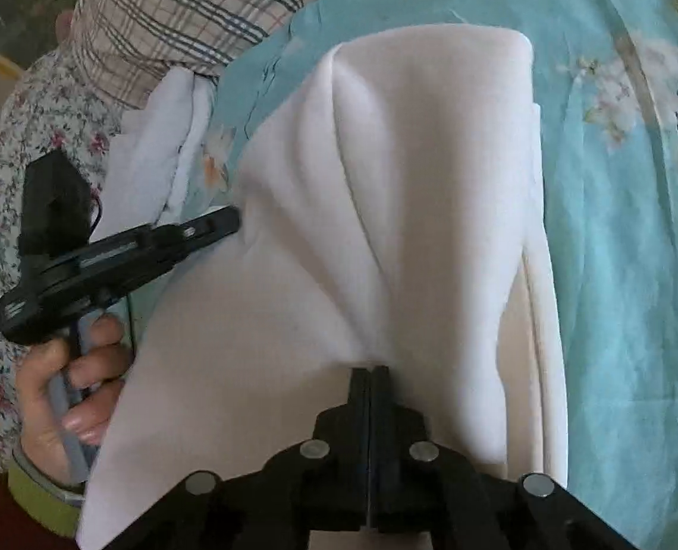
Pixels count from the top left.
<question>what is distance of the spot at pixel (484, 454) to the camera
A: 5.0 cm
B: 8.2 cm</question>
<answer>B</answer>
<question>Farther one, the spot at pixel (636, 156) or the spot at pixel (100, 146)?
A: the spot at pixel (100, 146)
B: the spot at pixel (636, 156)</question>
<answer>A</answer>
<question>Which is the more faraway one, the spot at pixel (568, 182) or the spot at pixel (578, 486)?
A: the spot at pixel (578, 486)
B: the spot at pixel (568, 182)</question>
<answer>B</answer>
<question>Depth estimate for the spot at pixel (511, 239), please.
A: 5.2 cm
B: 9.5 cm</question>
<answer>B</answer>
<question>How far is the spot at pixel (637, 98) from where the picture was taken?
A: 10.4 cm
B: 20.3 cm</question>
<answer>A</answer>
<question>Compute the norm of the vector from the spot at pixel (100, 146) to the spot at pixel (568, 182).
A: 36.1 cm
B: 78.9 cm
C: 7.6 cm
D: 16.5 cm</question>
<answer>B</answer>
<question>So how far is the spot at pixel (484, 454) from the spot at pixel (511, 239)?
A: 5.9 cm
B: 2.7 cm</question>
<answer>A</answer>
